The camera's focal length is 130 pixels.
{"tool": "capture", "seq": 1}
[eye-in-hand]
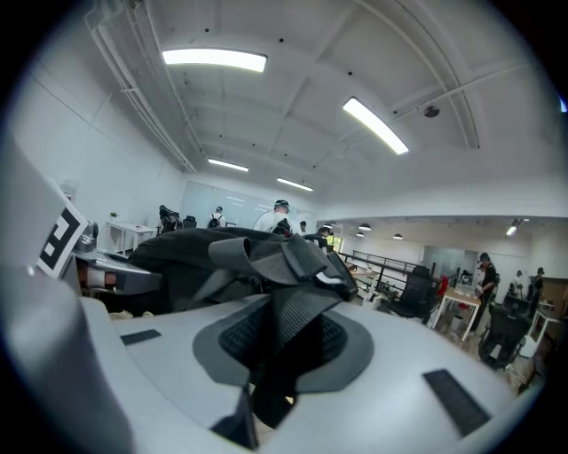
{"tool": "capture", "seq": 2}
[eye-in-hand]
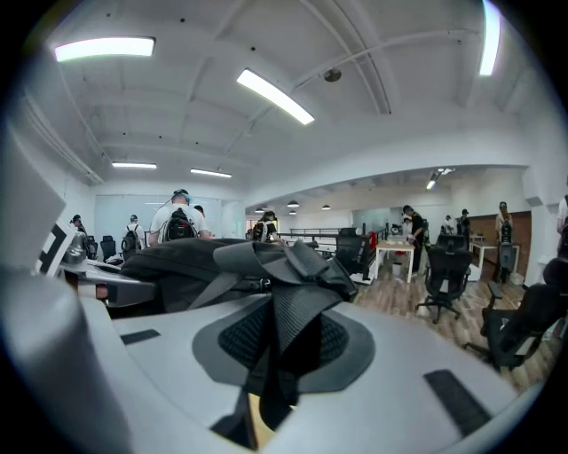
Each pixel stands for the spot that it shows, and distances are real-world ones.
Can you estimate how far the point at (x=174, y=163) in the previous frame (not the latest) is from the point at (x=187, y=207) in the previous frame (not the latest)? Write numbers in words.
One hundred fifty-four centimetres
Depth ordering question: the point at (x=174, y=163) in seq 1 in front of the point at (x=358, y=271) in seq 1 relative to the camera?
No
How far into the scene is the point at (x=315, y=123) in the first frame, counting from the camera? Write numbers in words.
Two hundred forty-eight centimetres
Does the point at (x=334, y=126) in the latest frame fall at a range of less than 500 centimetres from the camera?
Yes
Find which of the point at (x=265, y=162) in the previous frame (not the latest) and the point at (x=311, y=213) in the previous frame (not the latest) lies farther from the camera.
The point at (x=311, y=213) in the previous frame (not the latest)
